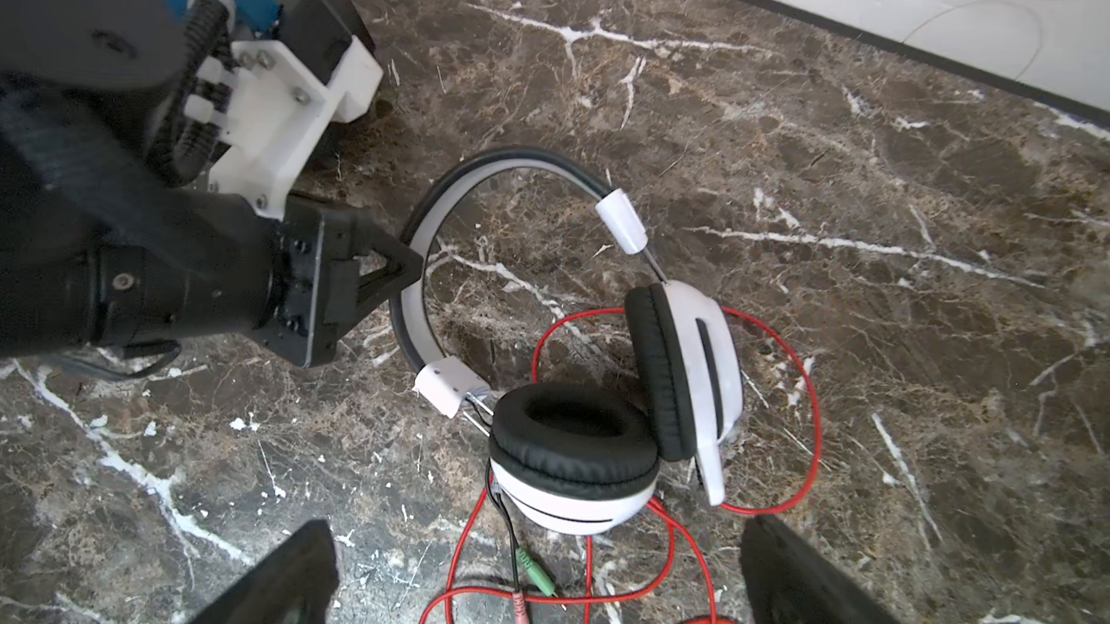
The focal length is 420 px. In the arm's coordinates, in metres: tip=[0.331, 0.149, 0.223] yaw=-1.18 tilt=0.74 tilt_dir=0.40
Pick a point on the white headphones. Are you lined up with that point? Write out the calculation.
White headphones: pixel (576, 448)
Spot straight below the gripper: (539, 479)
Error right in the picture ≈ 0.018 m
Error up in the picture ≈ 0.013 m
Picture right, in the arm's axes = (cos(yaw), sin(yaw)) = (cos(-1.18), sin(-1.18)) = (0.381, -0.925)
Picture up, in the arm's axes = (-sin(yaw), cos(yaw)) = (0.925, 0.381)
Move = error right × picture right + error up × picture up = 0.018 × (0.381, -0.925) + 0.013 × (0.925, 0.381) = (0.019, -0.012) m
New position = tip + move = (0.331, 0.149) + (0.019, -0.012) = (0.350, 0.137) m
Distance to move = √(0.019² + (-0.012)²) = 0.022 m
Lined up (within 0.02 m)? 0.022 ≥ 0.02, so no
